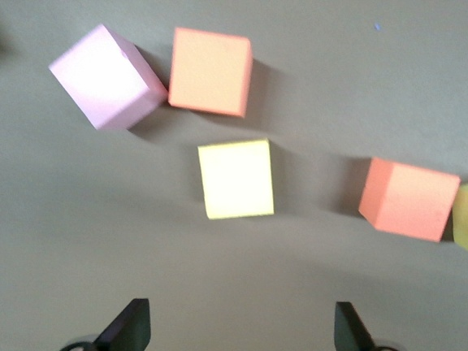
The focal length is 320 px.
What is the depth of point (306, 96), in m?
0.315
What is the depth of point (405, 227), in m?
0.276
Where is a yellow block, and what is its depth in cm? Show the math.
Location: (237, 183)
Edge pixels: (233, 143), (240, 216)
Span in the image = √((240 − 233)² + (216 − 143)²) = 73 px
Physical span ≈ 6.4 cm
Distance = focal length × physical span ÷ span in the image = 320 × 6.4 ÷ 73 = 28.1 cm
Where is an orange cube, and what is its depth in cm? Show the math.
Location: (212, 62)
Edge pixels: (204, 110), (216, 33)
Span in the image = √((216 − 204)² + (110 − 33)²) = 78 px
Physical span ≈ 6.1 cm
Distance = focal length × physical span ÷ span in the image = 320 × 6.1 ÷ 78 = 25.0 cm
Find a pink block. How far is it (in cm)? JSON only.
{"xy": [103, 72], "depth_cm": 25.9}
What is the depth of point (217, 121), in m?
0.323
